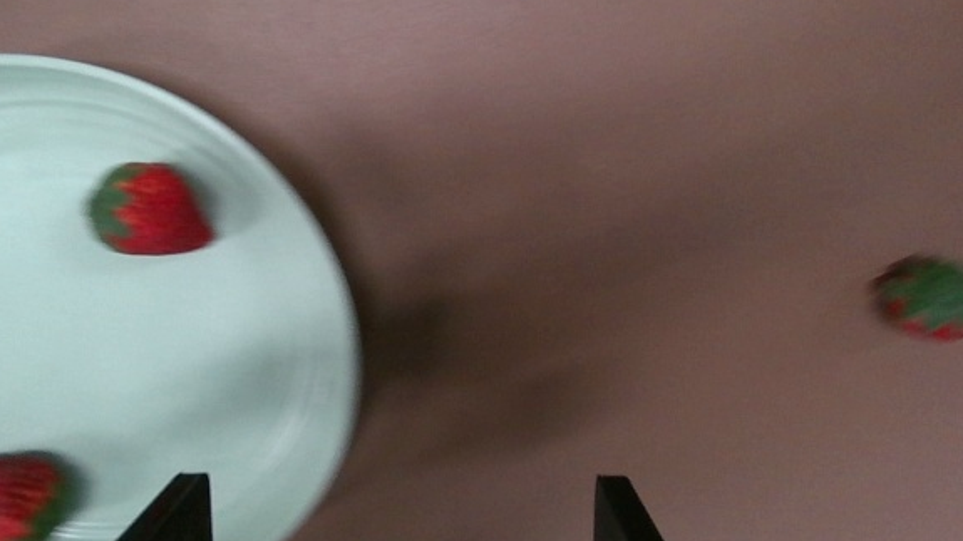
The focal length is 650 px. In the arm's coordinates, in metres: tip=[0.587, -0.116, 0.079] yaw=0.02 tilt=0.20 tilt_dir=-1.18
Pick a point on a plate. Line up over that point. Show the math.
Plate: pixel (56, 337)
Going straight down, the gripper lands at: (401, 347)
Offset right in the picture: about -0.123 m
Offset up in the picture: about 0.011 m
Picture right, in the arm's axes = (cos(yaw), sin(yaw)) = (cos(0.02), sin(0.02)) = (1.000, 0.020)
Picture up, in the arm's axes = (-sin(yaw), cos(yaw)) = (-0.020, 1.000)
Move = offset right * picture right + offset up * picture up = -0.123 * (1.000, 0.020) + 0.011 * (-0.020, 1.000) = (-0.123, 0.009) m
New position = tip + move = (0.587, -0.116) + (-0.123, 0.009) = (0.464, -0.107) m
Length of the move = sqrt((-0.123)^2 + 0.009^2) = 0.123 m
Lined up before the move (within 0.02 m)? 0.123 >= 0.02, so no
